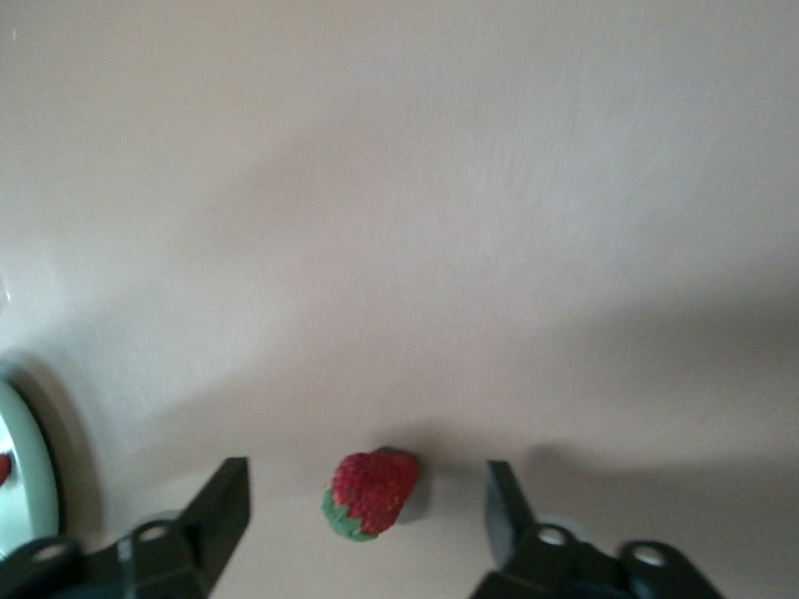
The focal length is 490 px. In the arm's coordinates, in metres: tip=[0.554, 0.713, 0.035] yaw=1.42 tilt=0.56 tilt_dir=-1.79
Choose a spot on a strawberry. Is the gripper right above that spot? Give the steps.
Strawberry: at (372, 483)
Where the gripper would land: (378, 472)
Gap right in the picture ≈ -0.001 m
Gap up in the picture ≈ -0.003 m
Picture right, in the arm's axes = (cos(yaw), sin(yaw)) = (cos(1.42), sin(1.42)) = (0.150, 0.989)
Picture up, in the arm's axes = (-sin(yaw), cos(yaw)) = (-0.989, 0.150)
Move = gap right × picture right + gap up × picture up = -0.001 × (0.150, 0.989) + (-0.003) × (-0.989, 0.150) = (0.003, -0.001) m
Goal = tip + move = (0.554, 0.713) + (0.003, -0.001) = (0.557, 0.712) m
Distance to move = √(0.003² + (-0.001)²) = 0.003 m
Lined up (within 0.02 m)? 0.003 < 0.02, so yes
